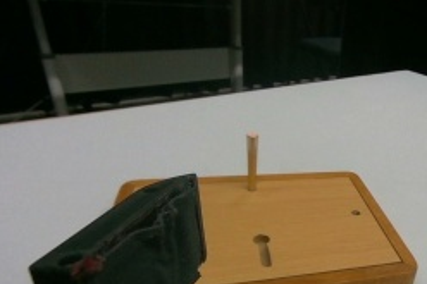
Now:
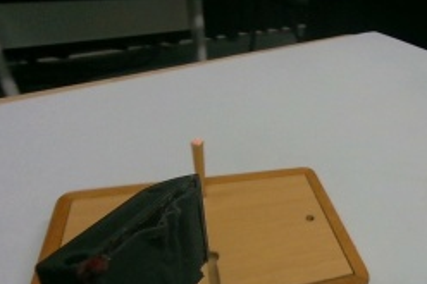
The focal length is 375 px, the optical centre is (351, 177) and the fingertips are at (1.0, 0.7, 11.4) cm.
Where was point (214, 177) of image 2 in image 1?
[263, 175]
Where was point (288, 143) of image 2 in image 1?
[330, 155]
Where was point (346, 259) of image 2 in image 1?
[394, 248]
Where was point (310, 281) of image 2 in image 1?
[359, 265]
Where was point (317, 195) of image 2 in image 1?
[362, 194]
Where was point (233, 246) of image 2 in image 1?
[282, 232]
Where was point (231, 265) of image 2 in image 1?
[281, 247]
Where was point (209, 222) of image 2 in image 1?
[260, 212]
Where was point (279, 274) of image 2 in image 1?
[328, 257]
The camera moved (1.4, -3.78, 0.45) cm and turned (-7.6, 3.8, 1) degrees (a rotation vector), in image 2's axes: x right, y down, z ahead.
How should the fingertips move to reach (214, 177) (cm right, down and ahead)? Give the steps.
In image 1: (263, 175)
Lens distortion: small
With the camera's turn undone = (263, 175) rotated by (7.6, -3.8, -1) degrees = (235, 126)
Disparity in y = 126 - 177 = -51 px
Pixels from centre = 126 - 177 = -51 px
Depth = (focal length * move down - pixels from centre * move ahead) / disparity = (375 * (-3.78) - (-51) * 0.45) / (-51) = (-1417.5 - (-22.95)) / (-51) = -1394.55 / (-51) = 27.3 cm
Right of the camera = (x - centre x) * depth / focal length = (214 - 351) * 27.3 / 375 = -10.0 cm
Down from the camera = (y - centre y) * depth / focal length = (177 - 177) * 27.3 / 375 = 0.0 cm
From the fingertips = (right, down, depth) - fingertips = (-10.0, 0.0, 27.3) - (1.0, 0.7, 11.4) = (-11.0, -0.7, 15.9) cm
Would the fingertips close on that exact spot? no
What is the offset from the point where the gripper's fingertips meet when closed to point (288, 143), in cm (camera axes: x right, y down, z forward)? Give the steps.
In image 1: (330, 155)
Lens distortion: small
With the camera's turn undone = (330, 155) rotated by (7.6, -3.8, -1) degrees = (303, 105)
Disparity in y = 105 - 143 = -38 px
Pixels from centre = 105 - 177 = -72 px
Depth = (focal length * move down - pixels from centre * move ahead) / disparity = (375 * (-3.78) - (-72) * 0.45) / (-38) = (-1417.5 - (-32.4)) / (-38) = -1385.1 / (-38) = 36.4 cm
Right of the camera = (x - centre x) * depth / focal length = (288 - 351) * 36.4 / 375 = -6.1 cm
Down from the camera = (y - centre y) * depth / focal length = (143 - 177) * 36.4 / 375 = -3.3 cm
From the fingertips = (right, down, depth) - fingertips = (-6.1, -3.3, 36.4) - (1.0, 0.7, 11.4) = (-7.1, -4.0, 25.0) cm
Would the fingertips close on that exact spot? no
